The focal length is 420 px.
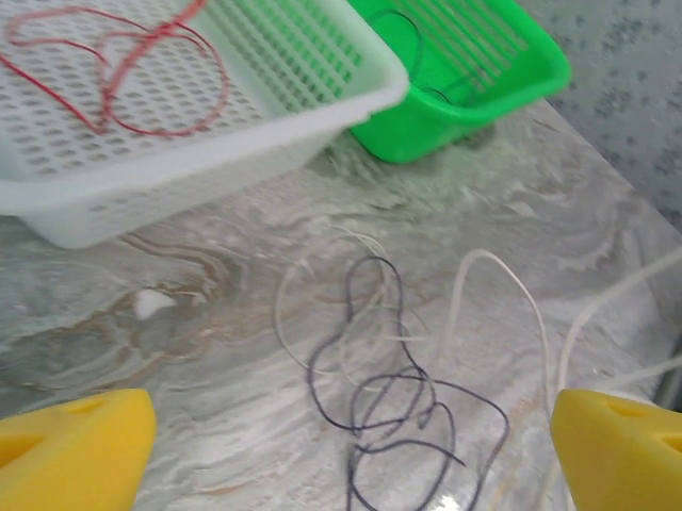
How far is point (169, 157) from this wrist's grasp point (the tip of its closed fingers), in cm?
14.0

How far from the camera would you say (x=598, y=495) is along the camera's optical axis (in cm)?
7.8

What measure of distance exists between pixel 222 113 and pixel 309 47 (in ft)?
0.286

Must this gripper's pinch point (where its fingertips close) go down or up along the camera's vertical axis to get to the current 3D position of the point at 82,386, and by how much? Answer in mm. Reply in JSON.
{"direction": "down", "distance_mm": 33}

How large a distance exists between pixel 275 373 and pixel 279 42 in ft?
0.825

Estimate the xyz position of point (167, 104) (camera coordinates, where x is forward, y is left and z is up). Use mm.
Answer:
(321, 138, 117)

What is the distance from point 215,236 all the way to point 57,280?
9.5 cm

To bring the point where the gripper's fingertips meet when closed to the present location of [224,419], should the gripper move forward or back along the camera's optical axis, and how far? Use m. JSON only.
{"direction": "forward", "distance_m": 0.139}

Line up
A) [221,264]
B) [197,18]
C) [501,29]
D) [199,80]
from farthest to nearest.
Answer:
[501,29] > [197,18] > [199,80] > [221,264]

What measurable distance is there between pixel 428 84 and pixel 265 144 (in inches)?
13.32

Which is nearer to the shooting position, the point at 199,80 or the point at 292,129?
the point at 292,129

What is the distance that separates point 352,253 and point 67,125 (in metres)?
0.216

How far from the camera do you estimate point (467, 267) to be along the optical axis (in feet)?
1.185

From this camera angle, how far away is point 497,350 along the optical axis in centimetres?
32.8

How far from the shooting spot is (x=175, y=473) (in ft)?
0.692

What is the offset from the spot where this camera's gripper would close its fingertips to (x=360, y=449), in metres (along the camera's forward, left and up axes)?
(0.158, -0.007, -0.082)

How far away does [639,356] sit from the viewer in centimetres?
38.8

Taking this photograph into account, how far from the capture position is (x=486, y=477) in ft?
0.892

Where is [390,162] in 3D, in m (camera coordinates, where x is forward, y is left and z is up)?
(0.384, -0.041, 0.086)

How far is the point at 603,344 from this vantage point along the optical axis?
1.237 feet

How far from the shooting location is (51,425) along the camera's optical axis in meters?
0.073

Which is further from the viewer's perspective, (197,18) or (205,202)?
(197,18)

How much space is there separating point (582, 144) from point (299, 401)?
522 millimetres

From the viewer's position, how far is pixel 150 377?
229 millimetres

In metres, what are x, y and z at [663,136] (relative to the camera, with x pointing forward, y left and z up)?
(0.566, -0.434, 0.164)

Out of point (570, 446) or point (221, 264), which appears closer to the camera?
point (570, 446)

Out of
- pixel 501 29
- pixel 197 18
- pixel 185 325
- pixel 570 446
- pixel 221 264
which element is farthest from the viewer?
pixel 501 29
